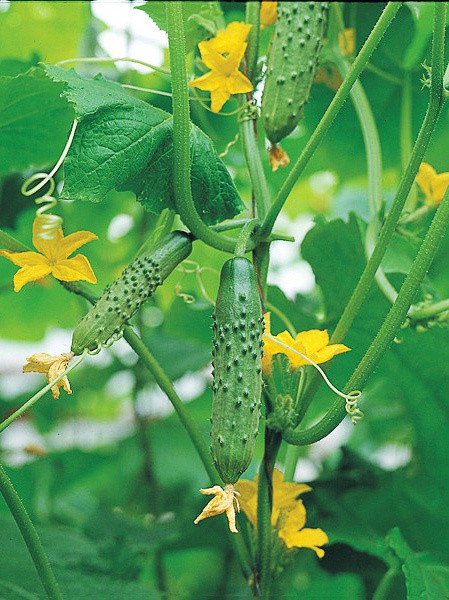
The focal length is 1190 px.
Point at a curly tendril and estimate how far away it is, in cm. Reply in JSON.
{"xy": [48, 197], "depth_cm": 54.9}
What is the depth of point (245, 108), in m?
0.61
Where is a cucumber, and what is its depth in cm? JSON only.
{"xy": [237, 369], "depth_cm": 52.0}
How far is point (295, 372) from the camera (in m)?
0.59
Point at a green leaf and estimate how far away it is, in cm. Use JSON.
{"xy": [137, 152], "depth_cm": 56.6}
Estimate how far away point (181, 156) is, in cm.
54.5
